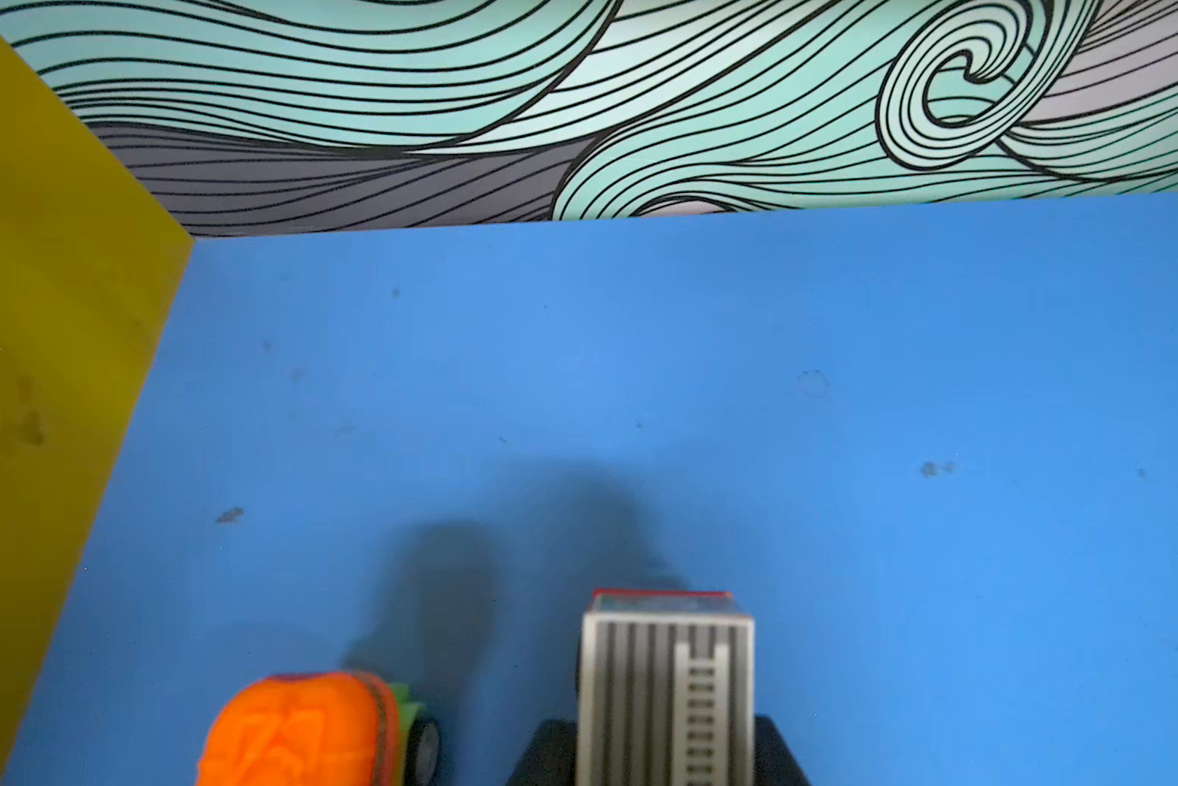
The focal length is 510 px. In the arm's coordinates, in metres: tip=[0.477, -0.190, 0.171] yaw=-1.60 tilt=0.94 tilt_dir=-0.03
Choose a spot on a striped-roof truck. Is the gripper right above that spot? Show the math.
Striped-roof truck: pixel (664, 715)
Spot straight below the gripper: (655, 742)
Gap right in the image ≈ 0.001 m
Gap up in the image ≈ 0.003 m
Image right, in the arm's axes = (cos(yaw), sin(yaw)) = (cos(-1.60), sin(-1.60)) = (-0.029, -1.000)
Image up, in the arm's axes = (-sin(yaw), cos(yaw)) = (1.000, -0.029)
Move = gap right * image right + gap up * image up = 0.001 * (-0.029, -1.000) + 0.003 * (1.000, -0.029) = (0.003, -0.001) m
Goal = tip + move = (0.477, -0.190) + (0.003, -0.001) = (0.480, -0.191) m
Length of the move = sqrt(0.003^2 + (-0.001)^2) = 0.003 m
Lined up (within 0.02 m)? 0.003 < 0.02, so yes
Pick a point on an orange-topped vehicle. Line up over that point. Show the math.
Orange-topped vehicle: pixel (286, 778)
Spot straight below the gripper: (655, 742)
Gap right in the image ≈ -0.055 m
Gap up in the image ≈ -0.005 m
Image right, in the arm's axes = (cos(yaw), sin(yaw)) = (cos(-1.60), sin(-1.60)) = (-0.029, -1.000)
Image up, in the arm's axes = (-sin(yaw), cos(yaw)) = (1.000, -0.029)
Move = gap right * image right + gap up * image up = -0.055 * (-0.029, -1.000) + (-0.005) * (1.000, -0.029) = (-0.003, 0.055) m
Goal = tip + move = (0.477, -0.190) + (-0.003, 0.055) = (0.474, -0.135) m
Length of the move = sqrt((-0.003)^2 + 0.055^2) = 0.055 m
Already lined up (within 0.02 m)? 0.055 >= 0.02, so no
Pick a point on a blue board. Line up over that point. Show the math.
Blue board: pixel (957, 387)
Spot straight below the gripper: (655, 742)
Gap right in the image ≈ 0.089 m
Gap up in the image ≈ 0.085 m
Image right, in the arm's axes = (cos(yaw), sin(yaw)) = (cos(-1.60), sin(-1.60)) = (-0.029, -1.000)
Image up, in the arm's axes = (-sin(yaw), cos(yaw)) = (1.000, -0.029)
Move = gap right * image right + gap up * image up = 0.089 * (-0.029, -1.000) + 0.085 * (1.000, -0.029) = (0.082, -0.091) m
Goal = tip + move = (0.477, -0.190) + (0.082, -0.091) = (0.559, -0.281) m
Length of the move = sqrt(0.082^2 + (-0.091)^2) = 0.122 m
Already lined up (within 0.02 m)? 0.122 >= 0.02, so no
